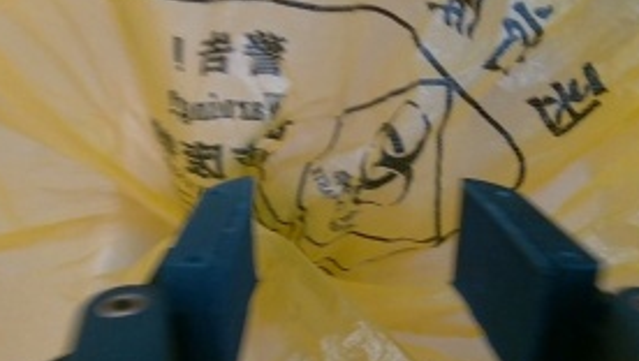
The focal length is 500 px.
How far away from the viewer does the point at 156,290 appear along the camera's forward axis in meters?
0.068

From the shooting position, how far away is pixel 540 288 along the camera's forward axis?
0.070 m

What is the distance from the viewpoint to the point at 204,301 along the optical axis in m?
0.071

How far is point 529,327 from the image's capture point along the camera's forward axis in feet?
0.241

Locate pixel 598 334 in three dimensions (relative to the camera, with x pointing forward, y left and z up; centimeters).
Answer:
(6.8, -3.8, -2.1)

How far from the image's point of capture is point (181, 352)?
0.072 meters

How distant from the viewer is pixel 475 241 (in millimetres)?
91

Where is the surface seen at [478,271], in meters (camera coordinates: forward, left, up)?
(0.089, -0.028, -0.016)

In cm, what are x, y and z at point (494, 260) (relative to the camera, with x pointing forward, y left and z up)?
(8.4, -2.9, -1.3)

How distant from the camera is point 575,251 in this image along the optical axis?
0.073 metres

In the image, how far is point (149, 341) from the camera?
59 mm

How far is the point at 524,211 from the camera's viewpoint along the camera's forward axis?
0.087 m
